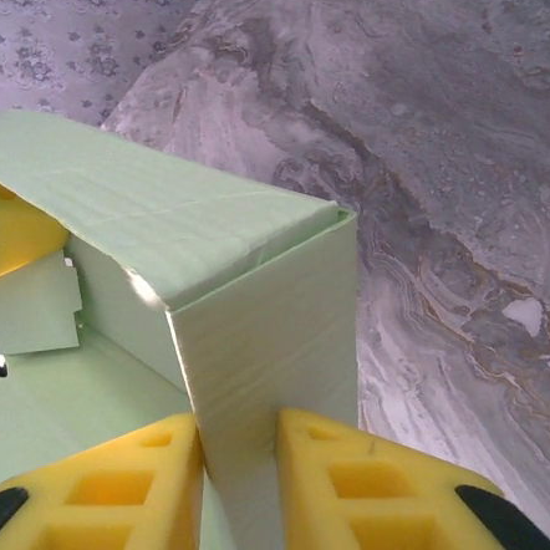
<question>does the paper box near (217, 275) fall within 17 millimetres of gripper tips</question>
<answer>no</answer>
